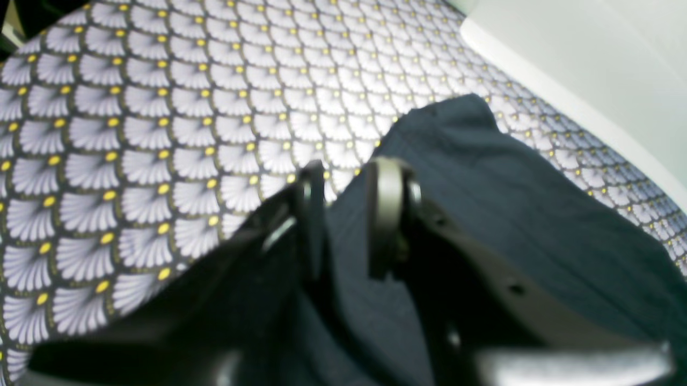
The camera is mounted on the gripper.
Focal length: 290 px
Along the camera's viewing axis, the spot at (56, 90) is 18.9 cm out.
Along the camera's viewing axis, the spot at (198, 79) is 22.8 cm out.
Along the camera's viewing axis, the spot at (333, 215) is 21.3 cm out.
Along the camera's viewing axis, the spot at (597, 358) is 4.2 cm out.
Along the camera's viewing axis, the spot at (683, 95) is 37.4 cm out.
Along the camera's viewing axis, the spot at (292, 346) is 16.6 cm out.
